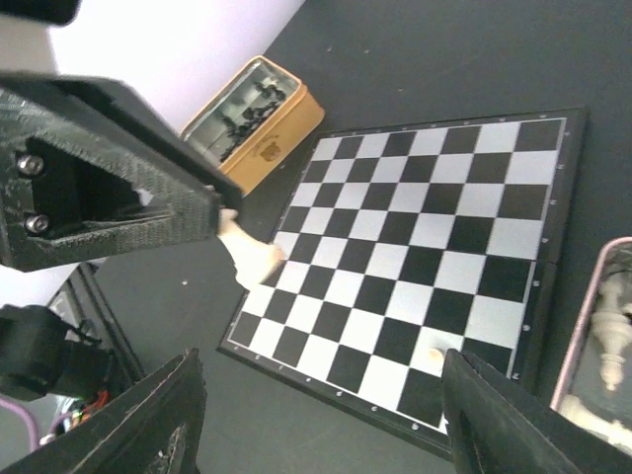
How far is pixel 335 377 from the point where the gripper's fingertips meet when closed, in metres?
0.223

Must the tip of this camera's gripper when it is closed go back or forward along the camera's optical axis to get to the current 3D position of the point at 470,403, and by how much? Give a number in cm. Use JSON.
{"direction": "back", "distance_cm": 1.7}

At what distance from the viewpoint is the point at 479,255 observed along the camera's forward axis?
0.946 ft

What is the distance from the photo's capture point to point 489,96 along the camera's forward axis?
37.7 centimetres

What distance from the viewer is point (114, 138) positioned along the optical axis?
122mm

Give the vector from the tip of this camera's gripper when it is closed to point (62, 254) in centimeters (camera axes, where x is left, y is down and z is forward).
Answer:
(9.1, -2.8, 4.0)

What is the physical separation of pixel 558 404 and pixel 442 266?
0.122 meters

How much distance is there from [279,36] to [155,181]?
71.3 centimetres

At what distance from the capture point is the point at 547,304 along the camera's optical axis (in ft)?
0.814

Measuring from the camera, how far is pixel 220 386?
0.386 m

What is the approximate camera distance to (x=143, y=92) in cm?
69.8

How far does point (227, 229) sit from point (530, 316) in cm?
21.3

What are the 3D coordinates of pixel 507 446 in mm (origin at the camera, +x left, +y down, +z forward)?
(-33, 35, 65)

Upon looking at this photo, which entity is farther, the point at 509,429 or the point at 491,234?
the point at 491,234

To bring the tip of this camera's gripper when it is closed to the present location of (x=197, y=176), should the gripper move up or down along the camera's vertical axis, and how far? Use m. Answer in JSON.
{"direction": "up", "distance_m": 0.056}

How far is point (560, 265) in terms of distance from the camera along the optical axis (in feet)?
0.861

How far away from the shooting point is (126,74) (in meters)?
0.672

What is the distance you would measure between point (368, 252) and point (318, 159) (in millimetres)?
156

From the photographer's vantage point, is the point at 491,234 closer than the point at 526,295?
No

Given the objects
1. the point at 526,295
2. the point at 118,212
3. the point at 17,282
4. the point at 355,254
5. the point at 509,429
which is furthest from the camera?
the point at 17,282

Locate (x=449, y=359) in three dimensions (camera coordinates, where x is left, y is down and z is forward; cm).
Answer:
(-3.3, 2.9, 9.2)

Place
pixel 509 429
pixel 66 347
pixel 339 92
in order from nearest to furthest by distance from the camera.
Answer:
pixel 509 429 < pixel 66 347 < pixel 339 92

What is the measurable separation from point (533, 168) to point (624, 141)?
0.212 ft

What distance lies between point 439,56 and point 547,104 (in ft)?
0.513

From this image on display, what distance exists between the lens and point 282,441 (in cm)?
31.9

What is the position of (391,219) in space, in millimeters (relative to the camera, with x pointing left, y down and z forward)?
(-72, -17, 350)

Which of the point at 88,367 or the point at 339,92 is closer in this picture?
the point at 88,367
